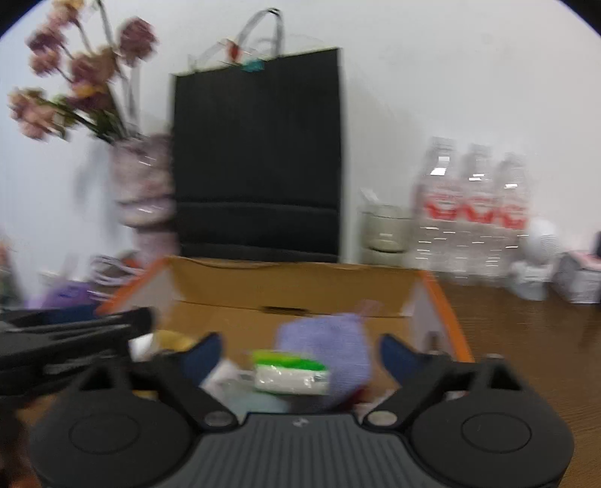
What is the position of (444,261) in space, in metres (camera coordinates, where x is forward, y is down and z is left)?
(0.421, -0.015, -0.236)

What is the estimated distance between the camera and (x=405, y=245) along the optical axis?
39.5 centimetres

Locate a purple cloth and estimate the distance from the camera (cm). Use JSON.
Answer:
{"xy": [331, 345], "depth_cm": 24.8}

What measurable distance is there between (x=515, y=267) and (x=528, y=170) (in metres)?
0.176

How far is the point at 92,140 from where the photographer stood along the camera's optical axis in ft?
1.639

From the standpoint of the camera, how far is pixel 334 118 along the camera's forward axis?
0.288 meters

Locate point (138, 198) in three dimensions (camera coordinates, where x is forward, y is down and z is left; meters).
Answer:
(0.391, -0.118, 0.268)

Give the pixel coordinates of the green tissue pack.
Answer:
(289,372)

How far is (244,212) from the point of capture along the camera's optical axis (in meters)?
0.377

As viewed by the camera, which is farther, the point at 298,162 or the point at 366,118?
the point at 366,118

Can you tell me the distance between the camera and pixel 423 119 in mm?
361

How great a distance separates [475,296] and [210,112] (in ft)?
1.593

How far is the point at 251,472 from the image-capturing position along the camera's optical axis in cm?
4.0

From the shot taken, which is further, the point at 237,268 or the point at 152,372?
the point at 237,268

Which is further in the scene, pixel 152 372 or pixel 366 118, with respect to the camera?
pixel 366 118

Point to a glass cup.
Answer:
[383,233]

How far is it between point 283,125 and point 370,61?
19.7 cm

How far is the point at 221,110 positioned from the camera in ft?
1.064

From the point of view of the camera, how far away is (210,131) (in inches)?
13.28

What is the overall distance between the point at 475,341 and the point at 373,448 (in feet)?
1.075
